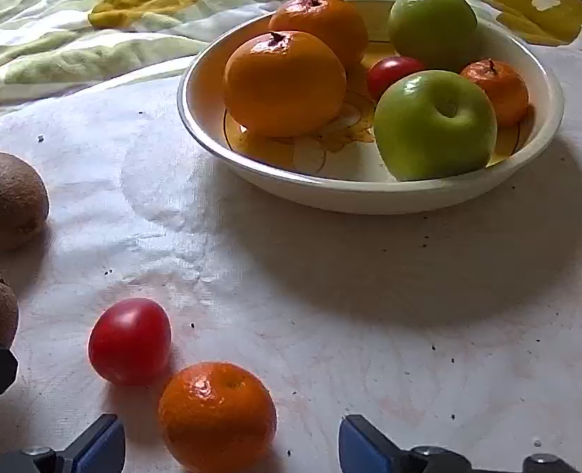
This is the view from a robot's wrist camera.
does the camera sit more than 43 centimeters from the cream oval ceramic bowl located at [369, 190]
Yes or no?
No.

Kindly provide the distance between the small glossy red tomato located at [129, 340] and the small round orange mandarin located at [217, 416]. Use cm.
4.9 centimeters.

What's the distance between the spot at pixel [483, 277] and the spot at pixel [527, 270] in cm?
2.1 centimeters.

